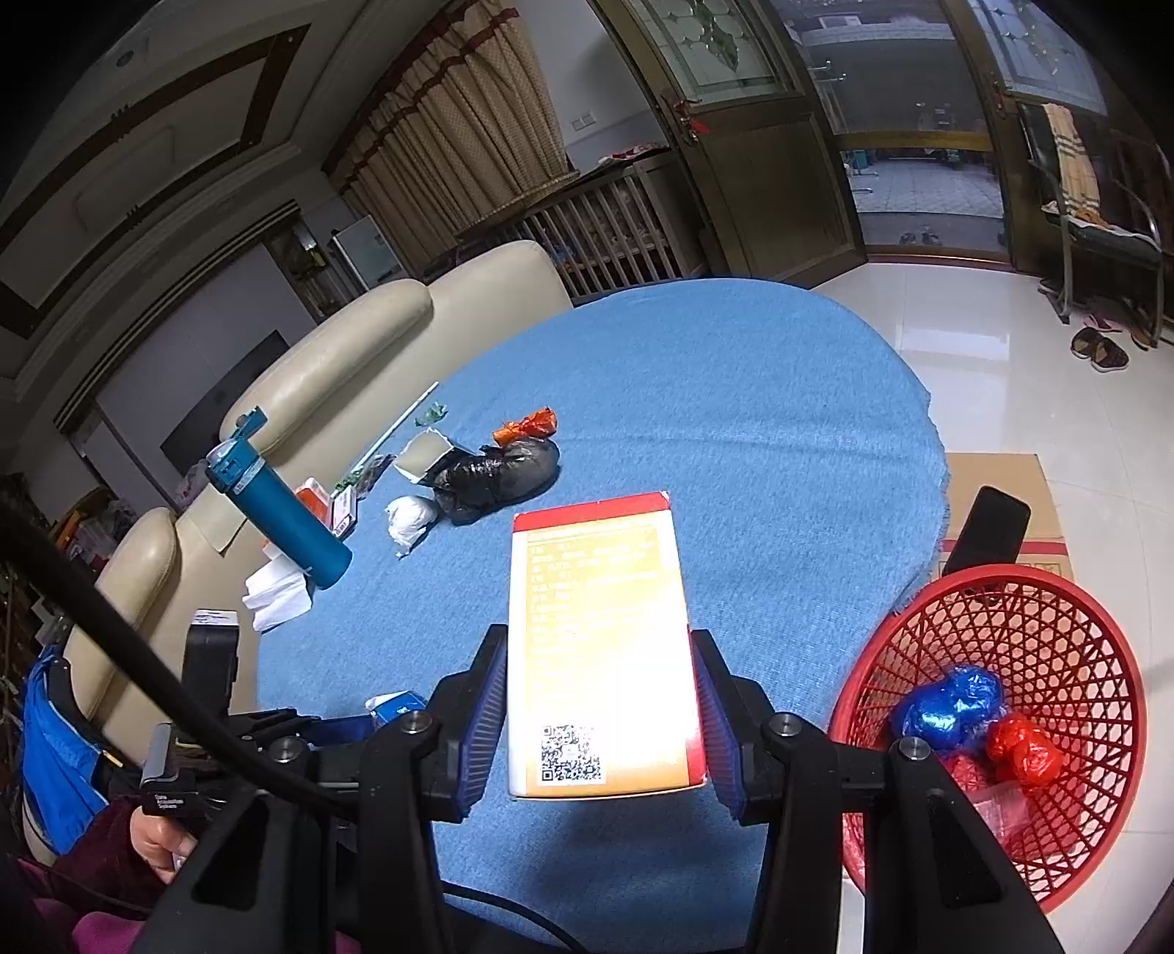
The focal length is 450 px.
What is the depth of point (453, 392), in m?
0.768
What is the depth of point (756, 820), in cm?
6.4
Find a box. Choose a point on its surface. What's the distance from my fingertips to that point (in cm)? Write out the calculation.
Where the fingertips would meet: pixel (597, 642), depth ≈ 12.9 cm
Box: pixel (604, 646), depth ≈ 10.9 cm
Ahead = object depth − fingertip depth = 10.9 − 12.9 = -2.0 cm
Right of the fingertips ≈ 0.2 cm
Down from the fingertips ≈ -0.5 cm
Distance = √(ahead² + right² + down²) = √((-2.0)² + 0.2² + (-0.5)²) = 2.1 cm
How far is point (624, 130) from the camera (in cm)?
191.2
